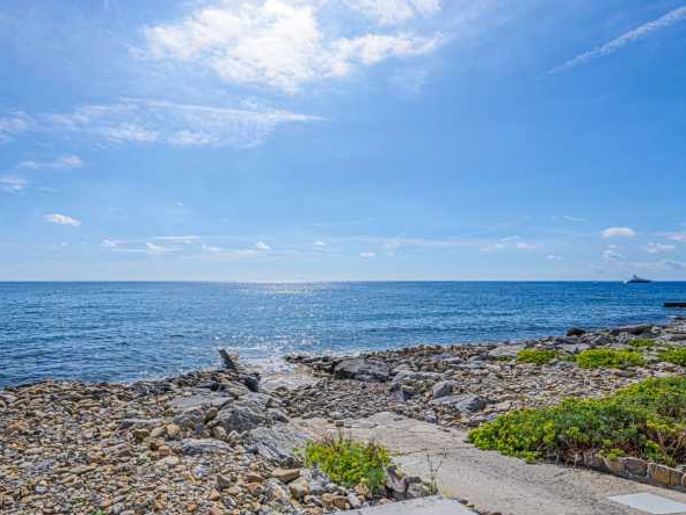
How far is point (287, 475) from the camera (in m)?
5.770
